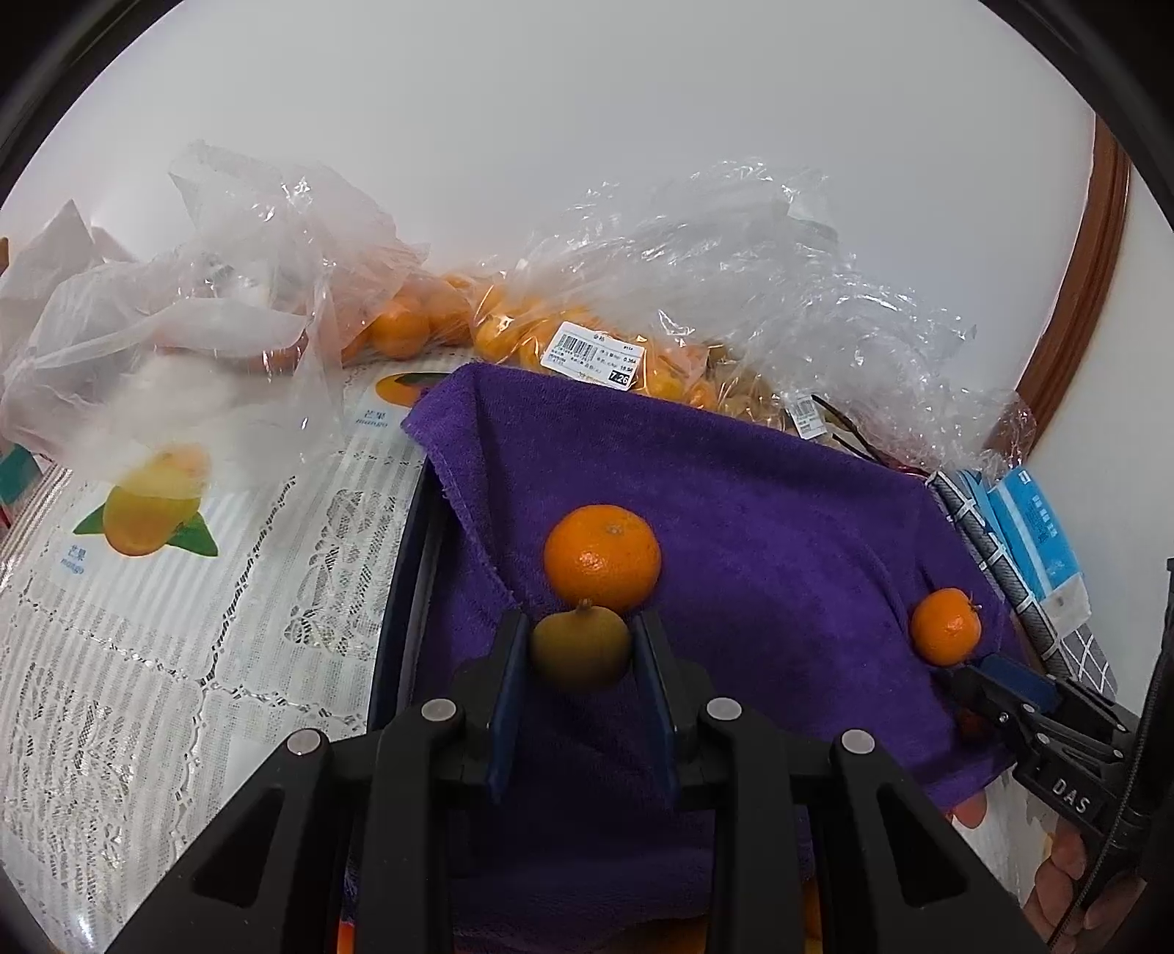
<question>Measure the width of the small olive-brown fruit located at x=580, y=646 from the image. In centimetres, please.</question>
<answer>2.6 cm</answer>
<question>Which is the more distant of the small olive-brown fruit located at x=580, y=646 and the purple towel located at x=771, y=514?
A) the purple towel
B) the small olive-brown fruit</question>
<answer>A) the purple towel</answer>
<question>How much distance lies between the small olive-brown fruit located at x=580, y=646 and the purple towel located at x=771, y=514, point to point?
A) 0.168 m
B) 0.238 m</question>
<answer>A) 0.168 m</answer>
